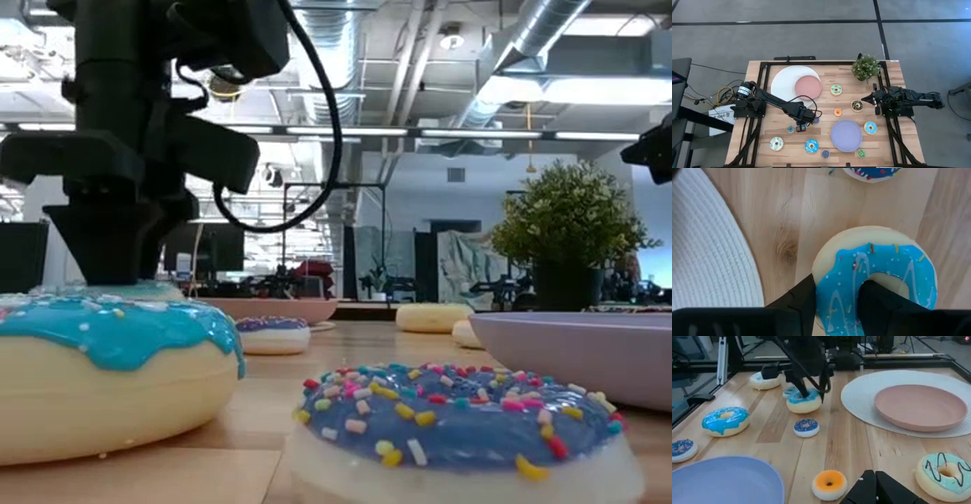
- to reach the blue donut at pixel (804, 400) do the jaws go right?
- no
- Give the along-axis distance from the fingertip plane to the blue donut at pixel (804, 400).
- around 369 mm
